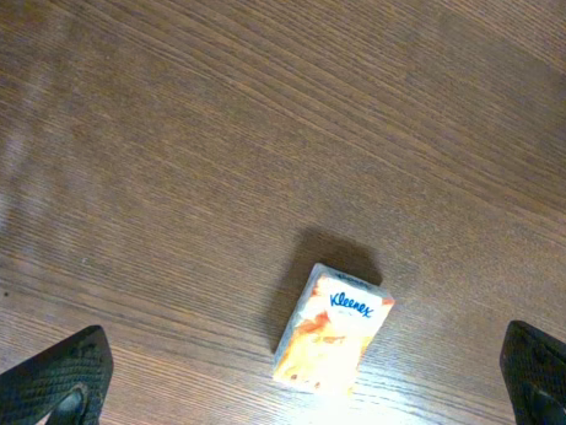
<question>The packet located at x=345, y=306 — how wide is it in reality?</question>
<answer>4.9 cm.</answer>
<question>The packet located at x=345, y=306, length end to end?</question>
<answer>7.5 cm.</answer>
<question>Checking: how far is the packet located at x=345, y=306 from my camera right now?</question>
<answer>23.7 cm.</answer>
